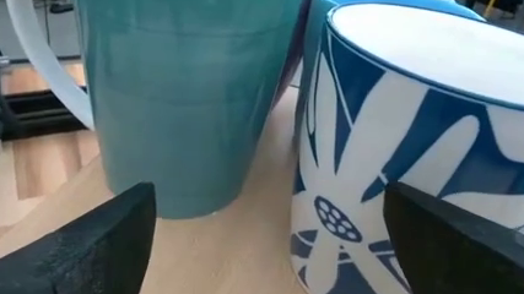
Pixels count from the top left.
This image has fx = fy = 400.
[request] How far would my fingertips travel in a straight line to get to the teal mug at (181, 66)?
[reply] around 0.065 m
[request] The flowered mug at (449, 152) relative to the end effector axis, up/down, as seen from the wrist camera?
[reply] 0.015 m up
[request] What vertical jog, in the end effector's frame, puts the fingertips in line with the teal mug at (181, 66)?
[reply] 0.025 m up
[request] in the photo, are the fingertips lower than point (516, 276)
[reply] no
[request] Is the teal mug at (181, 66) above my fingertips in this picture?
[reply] yes
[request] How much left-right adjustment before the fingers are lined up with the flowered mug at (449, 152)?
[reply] 0.043 m right
